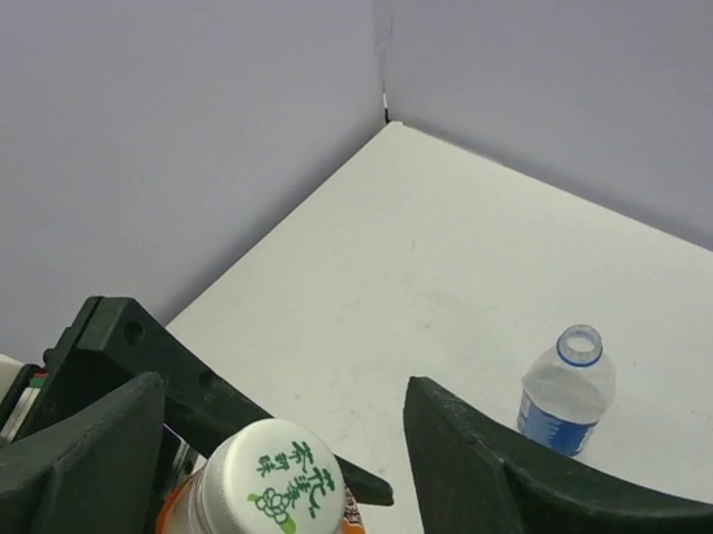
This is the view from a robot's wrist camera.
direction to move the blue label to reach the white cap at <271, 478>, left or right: left
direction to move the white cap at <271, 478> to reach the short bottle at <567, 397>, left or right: right
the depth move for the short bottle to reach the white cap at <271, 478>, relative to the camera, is closer
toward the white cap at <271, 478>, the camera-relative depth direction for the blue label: closer
